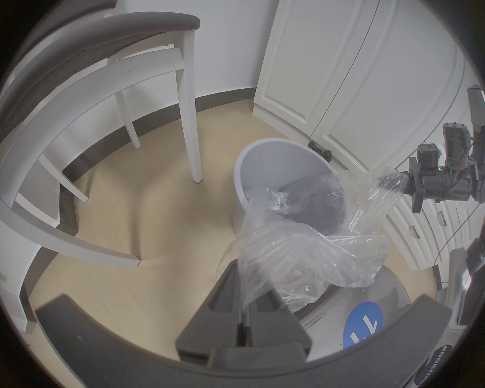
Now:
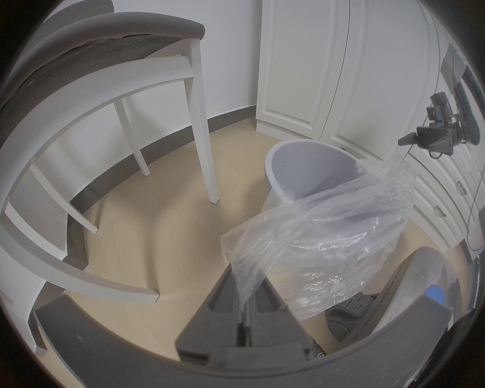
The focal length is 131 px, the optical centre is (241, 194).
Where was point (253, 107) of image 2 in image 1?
[253, 89]
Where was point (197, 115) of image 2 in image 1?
[186, 105]
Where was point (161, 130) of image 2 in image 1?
[155, 103]
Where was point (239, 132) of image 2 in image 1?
[234, 114]
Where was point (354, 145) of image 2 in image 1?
[343, 148]
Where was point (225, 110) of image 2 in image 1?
[224, 88]
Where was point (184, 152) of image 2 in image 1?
[175, 127]
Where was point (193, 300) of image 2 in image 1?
[169, 267]
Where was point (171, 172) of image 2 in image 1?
[160, 147]
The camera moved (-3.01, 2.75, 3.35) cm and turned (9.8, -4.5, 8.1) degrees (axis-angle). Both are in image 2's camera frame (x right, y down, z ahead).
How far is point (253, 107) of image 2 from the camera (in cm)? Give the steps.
In image 1: (253, 89)
Lens distortion: too large to triangulate
Depth ~ 95.9 cm
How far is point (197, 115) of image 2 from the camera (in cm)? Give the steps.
In image 1: (186, 105)
Lens distortion: too large to triangulate
Depth ~ 21.6 cm
